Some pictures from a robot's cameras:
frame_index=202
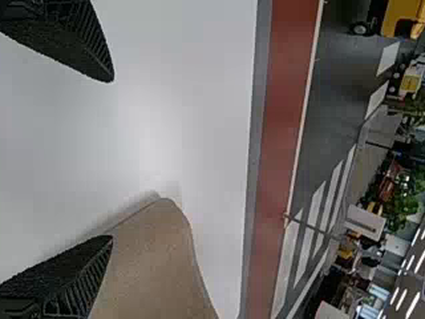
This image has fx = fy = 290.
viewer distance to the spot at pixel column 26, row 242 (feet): 0.9
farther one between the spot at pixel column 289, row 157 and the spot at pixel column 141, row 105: spot at pixel column 289, row 157
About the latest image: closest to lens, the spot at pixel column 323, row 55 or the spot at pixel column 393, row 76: spot at pixel column 323, row 55
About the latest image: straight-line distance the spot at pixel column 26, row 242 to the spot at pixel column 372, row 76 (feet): 21.0
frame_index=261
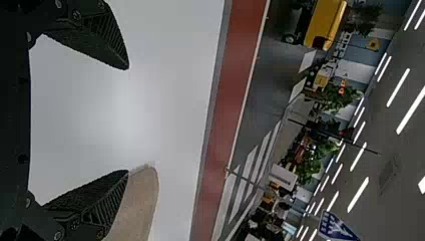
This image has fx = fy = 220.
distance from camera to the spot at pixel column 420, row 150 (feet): 12.6
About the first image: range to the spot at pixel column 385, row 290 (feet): 36.2
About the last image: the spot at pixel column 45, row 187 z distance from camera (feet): 0.9
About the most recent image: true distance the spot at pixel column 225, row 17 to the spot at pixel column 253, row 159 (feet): 12.7
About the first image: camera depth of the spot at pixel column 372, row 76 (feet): 18.0
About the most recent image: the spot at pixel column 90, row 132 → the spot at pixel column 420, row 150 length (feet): 17.4
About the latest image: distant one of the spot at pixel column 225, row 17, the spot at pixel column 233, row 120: spot at pixel column 233, row 120
